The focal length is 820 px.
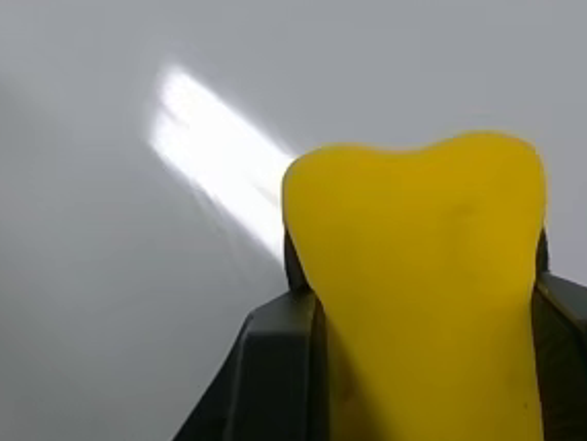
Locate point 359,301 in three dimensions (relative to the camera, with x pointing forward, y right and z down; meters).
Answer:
(0.095, 0.008, 0.010)

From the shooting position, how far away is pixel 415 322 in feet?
0.306

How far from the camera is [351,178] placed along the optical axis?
10.4cm

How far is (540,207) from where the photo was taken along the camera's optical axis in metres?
0.100

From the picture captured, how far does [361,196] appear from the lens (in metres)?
0.103

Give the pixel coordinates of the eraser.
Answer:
(431, 341)

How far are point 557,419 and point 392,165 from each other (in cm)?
3.8

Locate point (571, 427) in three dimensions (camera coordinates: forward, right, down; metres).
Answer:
(0.078, 0.027, 0.020)

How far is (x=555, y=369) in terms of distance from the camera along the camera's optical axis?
0.276 ft

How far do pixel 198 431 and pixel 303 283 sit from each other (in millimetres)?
32

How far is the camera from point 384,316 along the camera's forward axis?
94mm

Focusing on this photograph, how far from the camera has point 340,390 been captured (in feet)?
0.296

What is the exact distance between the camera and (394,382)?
9.0 cm

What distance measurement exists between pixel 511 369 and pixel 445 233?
18mm
